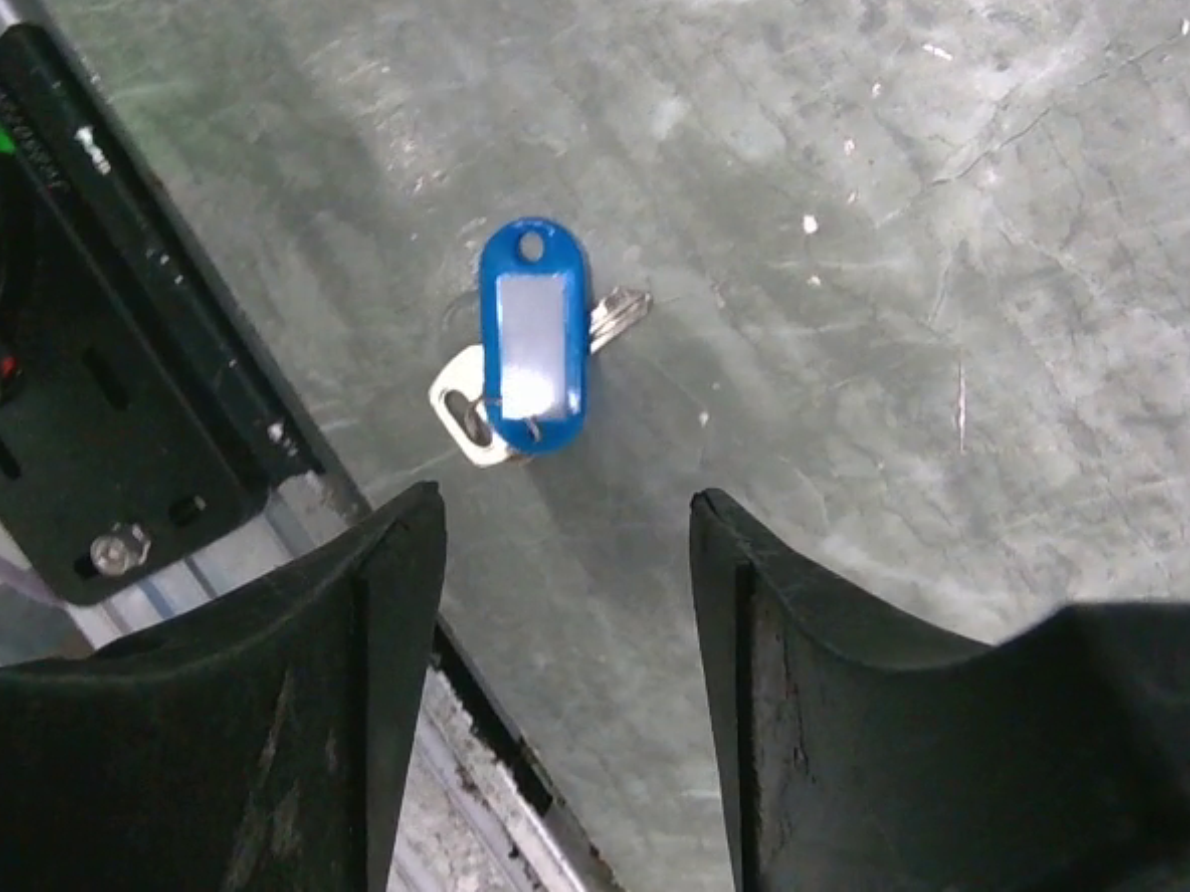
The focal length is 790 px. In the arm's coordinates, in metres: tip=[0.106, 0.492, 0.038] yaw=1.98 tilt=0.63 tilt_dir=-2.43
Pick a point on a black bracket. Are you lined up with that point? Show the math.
Black bracket: pixel (61, 330)
Where the gripper would land if lowered straight down: (608, 449)
Gap right in the image ≈ -0.126 m
Gap up in the image ≈ 0.024 m
Image right, in the arm's axes = (cos(yaw), sin(yaw)) = (cos(1.98), sin(1.98)) = (-0.398, 0.917)
Image up, in the arm's axes = (-sin(yaw), cos(yaw)) = (-0.917, -0.398)
Move = gap right * image right + gap up * image up = -0.126 * (-0.398, 0.917) + 0.024 * (-0.917, -0.398) = (0.028, -0.125) m
New position = tip + move = (0.106, 0.492) + (0.028, -0.125) = (0.134, 0.367) m
Length of the move = sqrt(0.028^2 + (-0.125)^2) = 0.128 m
Lined up (within 0.02 m)? 0.128 >= 0.02, so no
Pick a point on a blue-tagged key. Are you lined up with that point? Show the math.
Blue-tagged key: pixel (533, 358)
Where the gripper would land if lowered straight down: (608, 449)
Gap right in the image ≈ -0.015 m
Gap up in the image ≈ 0.022 m
Image right, in the arm's axes = (cos(yaw), sin(yaw)) = (cos(1.98), sin(1.98)) = (-0.398, 0.917)
Image up, in the arm's axes = (-sin(yaw), cos(yaw)) = (-0.917, -0.398)
Move = gap right * image right + gap up * image up = -0.015 * (-0.398, 0.917) + 0.022 * (-0.917, -0.398) = (-0.014, -0.023) m
New position = tip + move = (0.106, 0.492) + (-0.014, -0.023) = (0.092, 0.469) m
Length of the move = sqrt((-0.014)^2 + (-0.023)^2) = 0.027 m
Lined up (within 0.02 m)? 0.027 >= 0.02, so no
